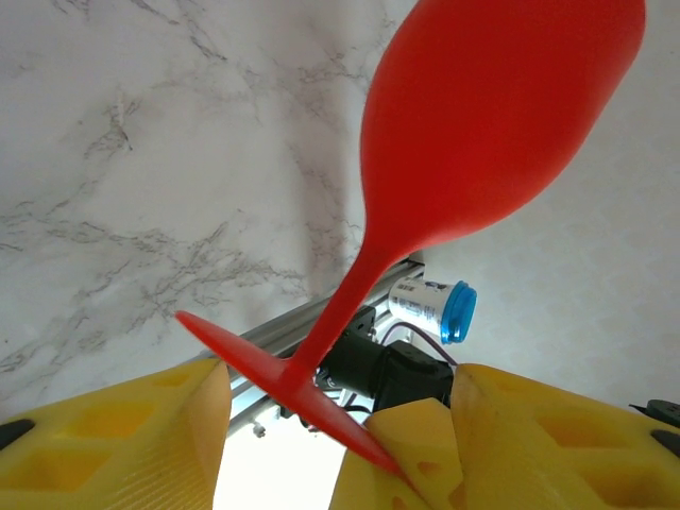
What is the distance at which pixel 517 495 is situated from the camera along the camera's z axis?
0.062m

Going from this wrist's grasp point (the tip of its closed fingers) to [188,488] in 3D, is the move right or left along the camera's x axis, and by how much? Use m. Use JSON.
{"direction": "left", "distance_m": 0.027}

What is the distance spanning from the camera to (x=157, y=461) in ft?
0.198

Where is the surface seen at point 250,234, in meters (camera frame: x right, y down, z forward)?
(-0.070, -0.015, 0.329)

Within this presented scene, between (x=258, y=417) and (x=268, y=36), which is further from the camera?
(x=258, y=417)

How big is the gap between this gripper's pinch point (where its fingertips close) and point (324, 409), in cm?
1.5

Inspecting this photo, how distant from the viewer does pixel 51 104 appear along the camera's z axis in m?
0.189

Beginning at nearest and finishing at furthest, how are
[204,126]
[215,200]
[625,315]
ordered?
[204,126]
[215,200]
[625,315]

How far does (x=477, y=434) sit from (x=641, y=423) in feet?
0.087

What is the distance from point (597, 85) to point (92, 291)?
24.6 cm

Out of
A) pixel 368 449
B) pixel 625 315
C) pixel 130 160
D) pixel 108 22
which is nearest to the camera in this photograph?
pixel 368 449

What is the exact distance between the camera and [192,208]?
274 mm

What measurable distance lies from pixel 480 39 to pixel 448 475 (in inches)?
4.55

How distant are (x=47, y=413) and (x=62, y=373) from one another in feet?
0.626

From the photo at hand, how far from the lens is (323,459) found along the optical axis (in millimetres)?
560

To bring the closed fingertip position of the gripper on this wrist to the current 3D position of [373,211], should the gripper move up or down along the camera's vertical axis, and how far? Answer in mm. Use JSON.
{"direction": "up", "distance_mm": 43}

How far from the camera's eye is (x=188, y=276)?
0.285 meters

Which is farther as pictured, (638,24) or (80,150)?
(80,150)

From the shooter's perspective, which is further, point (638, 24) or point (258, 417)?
point (258, 417)

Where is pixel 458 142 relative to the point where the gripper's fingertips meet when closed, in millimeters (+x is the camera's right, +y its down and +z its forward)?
(32, -60, 20)

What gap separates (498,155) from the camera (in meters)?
0.116

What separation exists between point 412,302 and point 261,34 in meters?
0.424

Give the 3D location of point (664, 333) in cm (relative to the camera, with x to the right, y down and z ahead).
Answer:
(46.8, 11.5, 59.1)

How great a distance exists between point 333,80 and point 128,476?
375 mm

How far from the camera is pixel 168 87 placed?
0.781 feet

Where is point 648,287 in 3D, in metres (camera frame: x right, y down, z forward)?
(0.445, 0.049, 0.590)

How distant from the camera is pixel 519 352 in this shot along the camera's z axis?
2.314ft
